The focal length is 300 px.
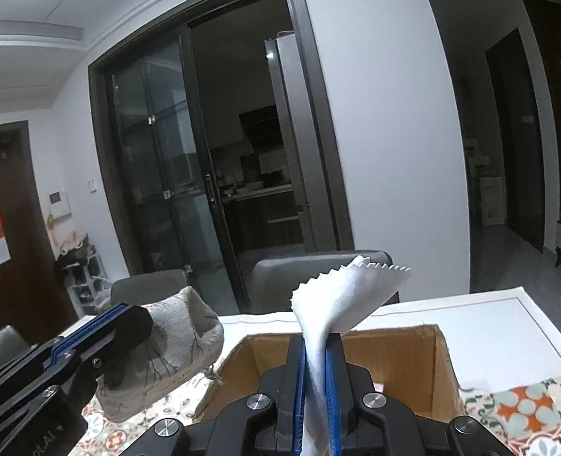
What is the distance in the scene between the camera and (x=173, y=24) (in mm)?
1463

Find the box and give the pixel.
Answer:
[434, 366]

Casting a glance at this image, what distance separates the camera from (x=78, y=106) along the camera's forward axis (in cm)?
172.2

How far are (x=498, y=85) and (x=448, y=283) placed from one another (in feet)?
8.48

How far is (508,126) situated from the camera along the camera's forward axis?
7.799ft

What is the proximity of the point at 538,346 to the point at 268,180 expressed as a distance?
3.68 m

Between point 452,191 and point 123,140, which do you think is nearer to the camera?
point 452,191

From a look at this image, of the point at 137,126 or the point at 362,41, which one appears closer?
the point at 362,41

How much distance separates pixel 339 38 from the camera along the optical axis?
119.1 centimetres

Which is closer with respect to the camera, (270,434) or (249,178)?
(270,434)

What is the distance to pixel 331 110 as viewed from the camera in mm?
1301

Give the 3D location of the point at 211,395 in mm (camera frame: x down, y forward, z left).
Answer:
(162, 258, 72)

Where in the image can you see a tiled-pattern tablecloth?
(546, 434)

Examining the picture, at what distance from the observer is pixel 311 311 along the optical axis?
0.395ft

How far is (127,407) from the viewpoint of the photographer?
4.95 inches

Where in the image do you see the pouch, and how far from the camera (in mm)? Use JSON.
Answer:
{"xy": [172, 355], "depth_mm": 143}

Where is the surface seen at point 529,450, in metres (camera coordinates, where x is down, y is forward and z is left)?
(0.250, 0.177, -0.284)

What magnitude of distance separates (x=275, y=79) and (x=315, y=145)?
0.51 m

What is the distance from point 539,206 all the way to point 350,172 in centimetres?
212.2

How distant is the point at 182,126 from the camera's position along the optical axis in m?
1.67
